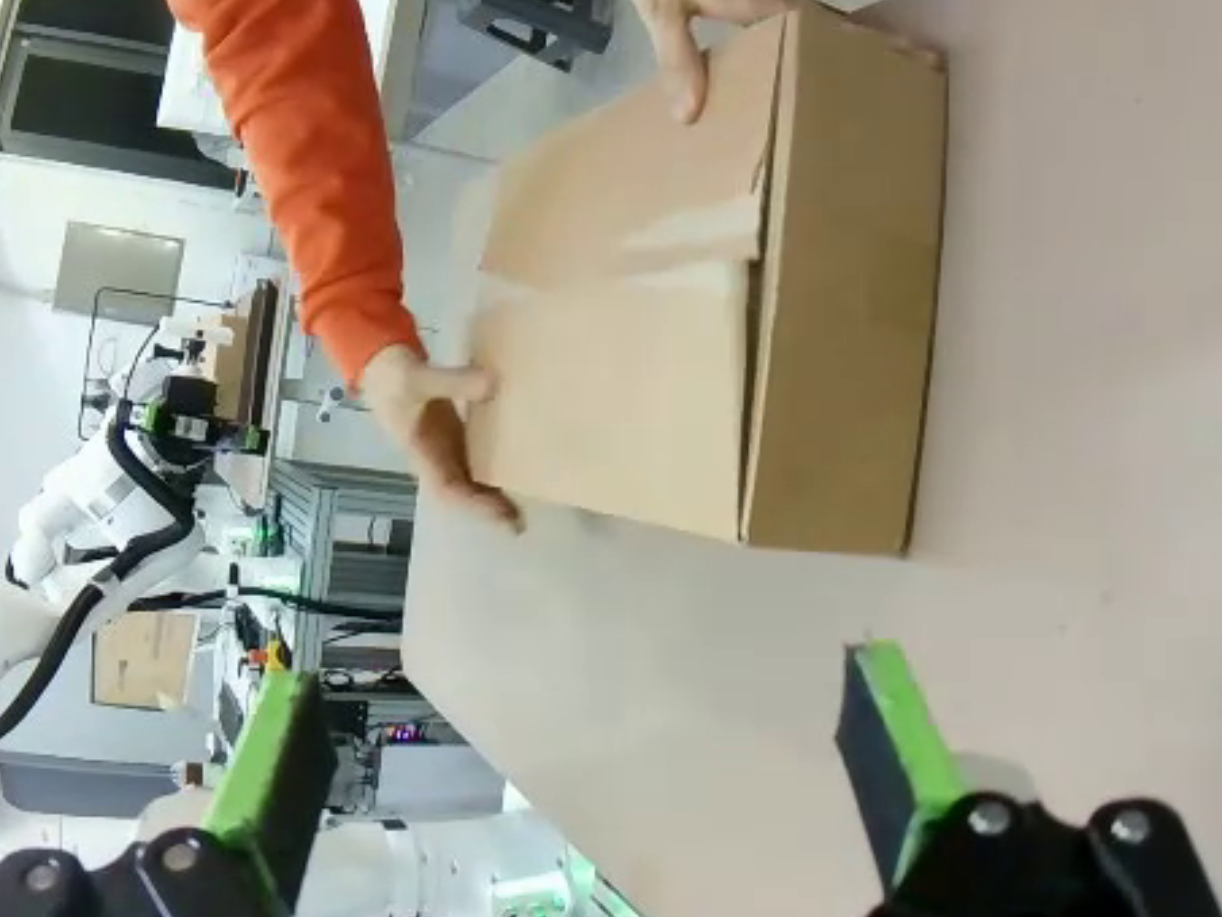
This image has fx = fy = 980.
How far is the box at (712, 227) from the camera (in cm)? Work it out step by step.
Real size: about 23.2 cm
Edges: (679, 528), (733, 39)
Size in the image = sqrt((733 - 679)^2 + (528 - 39)^2) = 492 px
Distance = focal length * real size / size in the image = 980 * 23.2 / 492 = 46.2 cm
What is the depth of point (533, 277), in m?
0.63
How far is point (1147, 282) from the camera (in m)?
0.34
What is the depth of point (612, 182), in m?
0.54
